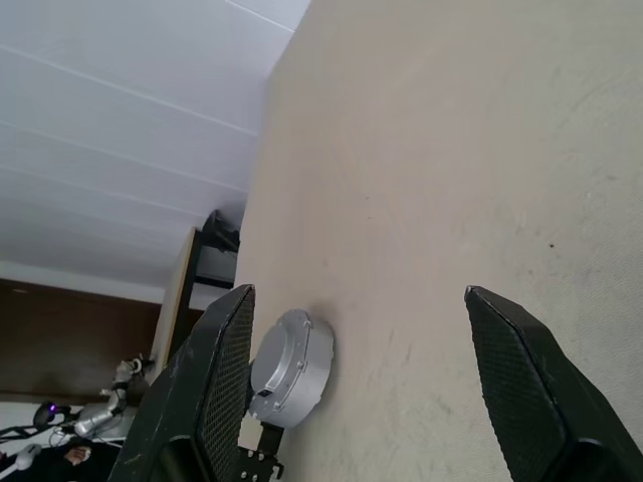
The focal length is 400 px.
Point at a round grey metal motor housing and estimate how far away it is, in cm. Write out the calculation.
Position in the image: (291, 367)
Opposite edges: (270, 423), (310, 320)
Apparent size = √((310 - 270)² + (423 - 320)²) = 110 px
True size ≈ 8.4 cm
Depth = focal length · true size / apparent size = 400 · 8.4 / 110 = 30.5 cm
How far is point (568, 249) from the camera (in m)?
0.153
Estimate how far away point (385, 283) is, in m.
0.260
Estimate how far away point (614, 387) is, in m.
0.130
